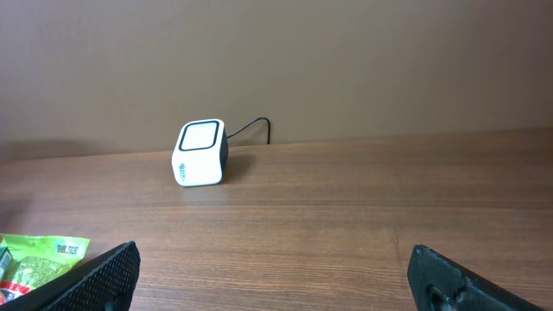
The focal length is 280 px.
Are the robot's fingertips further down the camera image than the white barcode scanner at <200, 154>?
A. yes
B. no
A. yes
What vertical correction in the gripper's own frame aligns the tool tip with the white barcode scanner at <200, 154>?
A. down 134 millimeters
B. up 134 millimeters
A. down 134 millimeters
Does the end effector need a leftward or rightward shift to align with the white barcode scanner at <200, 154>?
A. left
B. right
A. left
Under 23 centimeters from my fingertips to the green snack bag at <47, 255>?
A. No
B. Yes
A. No
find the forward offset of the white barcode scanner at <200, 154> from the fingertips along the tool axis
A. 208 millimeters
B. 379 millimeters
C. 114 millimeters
B. 379 millimeters
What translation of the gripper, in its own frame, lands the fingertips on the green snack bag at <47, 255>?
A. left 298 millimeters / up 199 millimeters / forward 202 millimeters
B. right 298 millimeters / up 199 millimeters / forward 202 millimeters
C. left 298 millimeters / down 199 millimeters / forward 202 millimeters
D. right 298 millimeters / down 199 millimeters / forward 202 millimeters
C. left 298 millimeters / down 199 millimeters / forward 202 millimeters
